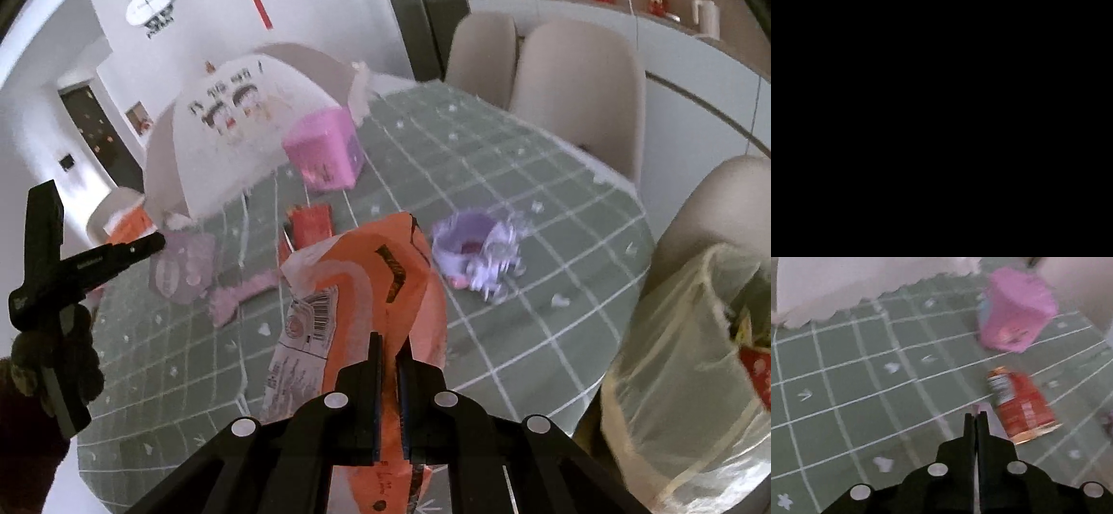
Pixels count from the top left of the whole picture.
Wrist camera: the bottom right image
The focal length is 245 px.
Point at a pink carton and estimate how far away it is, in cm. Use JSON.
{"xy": [1014, 311], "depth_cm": 27.9}
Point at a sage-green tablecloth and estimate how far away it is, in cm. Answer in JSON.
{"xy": [775, 387], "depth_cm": 18.6}
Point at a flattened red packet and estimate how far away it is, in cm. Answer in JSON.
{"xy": [1023, 407], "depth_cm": 25.3}
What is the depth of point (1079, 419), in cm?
30.7
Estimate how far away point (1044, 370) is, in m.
0.346
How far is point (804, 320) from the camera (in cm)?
24.2
